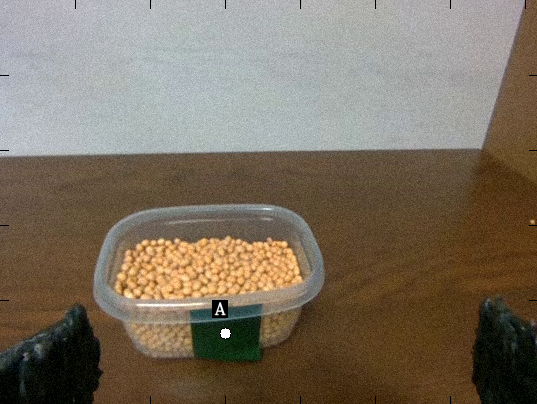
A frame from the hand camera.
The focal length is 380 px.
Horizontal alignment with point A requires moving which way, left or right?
left

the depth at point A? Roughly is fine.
0.26 m

